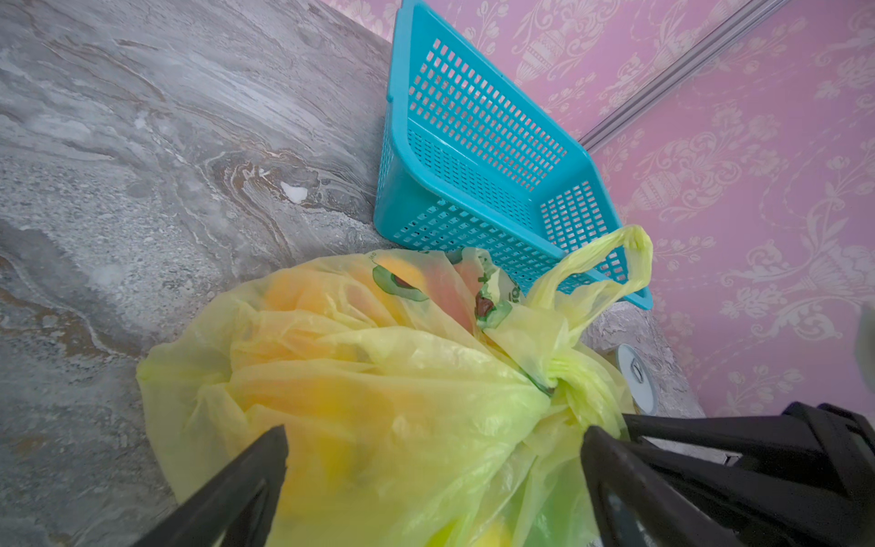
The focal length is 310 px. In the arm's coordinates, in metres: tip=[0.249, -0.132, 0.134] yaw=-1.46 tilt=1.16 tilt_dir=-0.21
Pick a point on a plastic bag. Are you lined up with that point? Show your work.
Plastic bag: pixel (433, 386)
Spot straight below the gripper: (302, 467)
Gap right in the picture ≈ 0.015 m
Gap up in the picture ≈ 0.024 m
Picture right, in the arm's axes = (cos(yaw), sin(yaw)) = (cos(-1.46), sin(-1.46)) = (0.111, -0.994)
Picture up, in the arm's axes = (-sin(yaw), cos(yaw)) = (0.994, 0.111)
Move = gap right · picture right + gap up · picture up = 0.015 · (0.111, -0.994) + 0.024 · (0.994, 0.111) = (0.026, -0.012) m
Goal = tip + move = (0.249, -0.132) + (0.026, -0.012) = (0.275, -0.144) m
Length of the move = √(0.026² + (-0.012)²) = 0.029 m
Lined up (within 0.02 m)? 0.029 ≥ 0.02, so no
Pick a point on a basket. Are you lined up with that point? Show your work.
Basket: pixel (490, 181)
Spot straight below the gripper: (302, 467)
Gap right in the picture ≈ 0.204 m
Gap up in the picture ≈ 0.357 m
Picture right, in the arm's axes = (cos(yaw), sin(yaw)) = (cos(-1.46), sin(-1.46)) = (0.111, -0.994)
Picture up, in the arm's axes = (-sin(yaw), cos(yaw)) = (0.994, 0.111)
Move = gap right · picture right + gap up · picture up = 0.204 · (0.111, -0.994) + 0.357 · (0.994, 0.111) = (0.378, -0.163) m
Goal = tip + move = (0.249, -0.132) + (0.378, -0.163) = (0.627, -0.295) m
Length of the move = √(0.378² + (-0.163)²) = 0.412 m
Lined up (within 0.02 m)? 0.412 ≥ 0.02, so no
